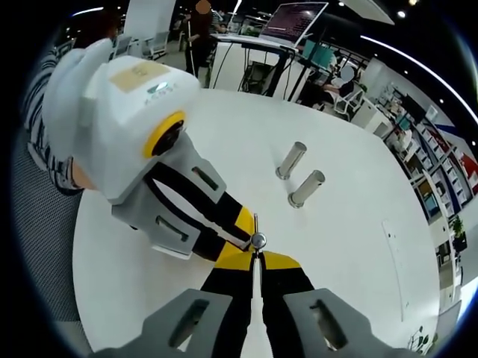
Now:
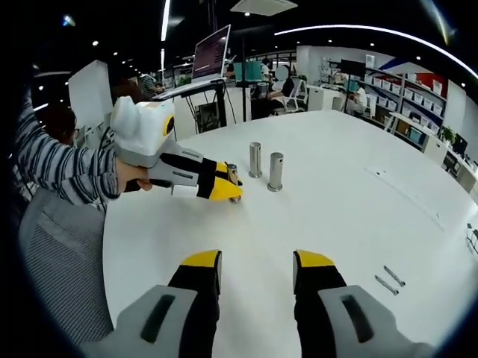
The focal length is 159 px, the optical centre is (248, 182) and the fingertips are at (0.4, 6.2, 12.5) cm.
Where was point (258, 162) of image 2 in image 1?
[293, 165]
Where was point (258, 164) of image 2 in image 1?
[292, 167]
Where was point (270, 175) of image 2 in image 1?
[299, 188]
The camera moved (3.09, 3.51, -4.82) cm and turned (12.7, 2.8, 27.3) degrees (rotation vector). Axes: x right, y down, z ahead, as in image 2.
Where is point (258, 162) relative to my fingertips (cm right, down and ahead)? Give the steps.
In image 1: (293, 165)
Lens distortion: small
With the camera's turn undone = (293, 165) rotated by (-12.7, -2.8, -27.3) degrees = (280, 182)
Parallax in x = 280 - 258 = 22 px
Pixels from centre = 280 - 248 = 32 px
Depth = (focal length · move right - pixels from centre · move ahead) / parallax = (159 · 3.09 - 32 · (-4.82)) / 22 = (491.31 - (-154.24)) / 22 = 645.55 / 22 = 29.3 cm
Right of the camera = (x - centre x) · depth / focal length = (258 - 248) · 29.3 / 159 = 1.8 cm
Down from the camera = (y - centre y) · depth / focal length = (162 - 182) · 29.3 / 159 = -3.7 cm
From the fingertips = (right, down, depth) - fingertips = (1.8, -3.7, 29.3) - (0.4, 6.2, 12.5) = (1.4, -9.9, 16.8) cm
Between the fingers? no
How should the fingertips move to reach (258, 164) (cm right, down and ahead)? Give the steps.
In image 1: (292, 167)
Lens distortion: small
With the camera's turn undone = (292, 167) rotated by (-12.7, -2.8, -27.3) degrees = (280, 185)
Parallax in x = 280 - 258 = 22 px
Pixels from centre = 280 - 248 = 32 px
Depth = (focal length · move right - pixels from centre · move ahead) / parallax = (159 · 3.09 - 32 · (-4.82)) / 22 = (491.31 - (-154.24)) / 22 = 645.55 / 22 = 29.3 cm
Right of the camera = (x - centre x) · depth / focal length = (258 - 248) · 29.3 / 159 = 1.8 cm
Down from the camera = (y - centre y) · depth / focal length = (164 - 182) · 29.3 / 159 = -3.3 cm
From the fingertips = (right, down, depth) - fingertips = (1.8, -3.3, 29.3) - (0.4, 6.2, 12.5) = (1.4, -9.5, 16.8) cm
Between the fingers? no
